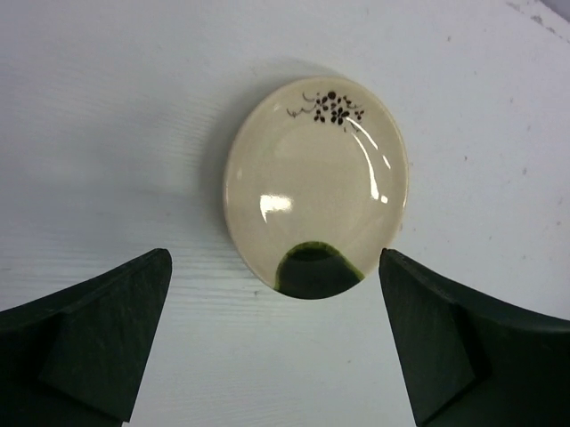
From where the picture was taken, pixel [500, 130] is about 341 mm away.
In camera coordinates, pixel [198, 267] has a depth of 240 mm.
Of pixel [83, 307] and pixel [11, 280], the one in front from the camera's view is pixel [83, 307].
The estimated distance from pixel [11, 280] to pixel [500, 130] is 415 mm.
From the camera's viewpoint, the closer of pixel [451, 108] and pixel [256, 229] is pixel [256, 229].
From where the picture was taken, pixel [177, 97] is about 213 mm away.
